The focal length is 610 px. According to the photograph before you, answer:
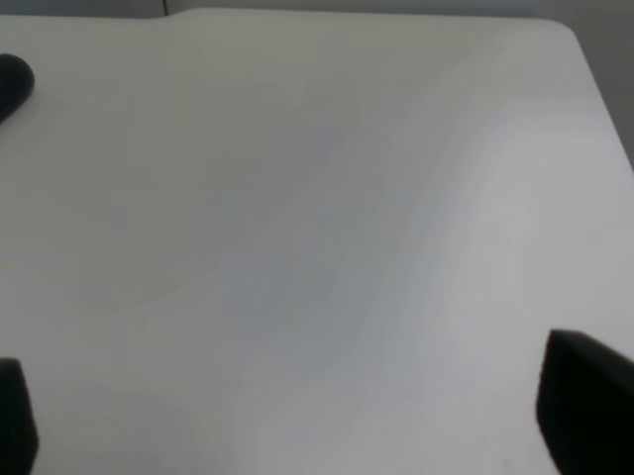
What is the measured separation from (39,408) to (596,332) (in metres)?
0.348

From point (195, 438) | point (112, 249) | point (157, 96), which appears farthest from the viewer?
point (157, 96)

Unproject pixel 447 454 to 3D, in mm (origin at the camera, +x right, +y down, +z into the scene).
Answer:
(70, 115, 344)

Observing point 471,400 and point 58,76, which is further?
point 58,76

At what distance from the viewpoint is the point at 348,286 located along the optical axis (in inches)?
16.20

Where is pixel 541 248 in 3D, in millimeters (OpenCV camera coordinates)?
(153, -1, 429)

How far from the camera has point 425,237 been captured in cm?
43.5

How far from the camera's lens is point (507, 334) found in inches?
15.31

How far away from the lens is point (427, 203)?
0.454 metres

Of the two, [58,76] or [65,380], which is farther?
[58,76]

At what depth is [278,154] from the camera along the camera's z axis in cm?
48.4

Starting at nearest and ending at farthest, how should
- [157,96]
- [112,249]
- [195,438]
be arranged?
1. [195,438]
2. [112,249]
3. [157,96]

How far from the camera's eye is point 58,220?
45.1 cm

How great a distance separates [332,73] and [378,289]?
0.228 metres

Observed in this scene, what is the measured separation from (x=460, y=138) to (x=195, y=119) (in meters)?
0.219

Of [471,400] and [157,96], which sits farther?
[157,96]

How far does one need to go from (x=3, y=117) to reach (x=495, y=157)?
15.65 inches

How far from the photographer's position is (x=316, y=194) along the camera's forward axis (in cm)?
46.0

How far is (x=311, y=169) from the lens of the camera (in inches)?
18.68

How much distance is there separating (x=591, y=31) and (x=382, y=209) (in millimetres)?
338

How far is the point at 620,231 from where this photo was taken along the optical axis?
1.441 feet

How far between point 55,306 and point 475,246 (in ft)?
0.950

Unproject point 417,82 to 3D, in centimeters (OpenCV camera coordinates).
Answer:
(8.3, -14.7, 53.4)
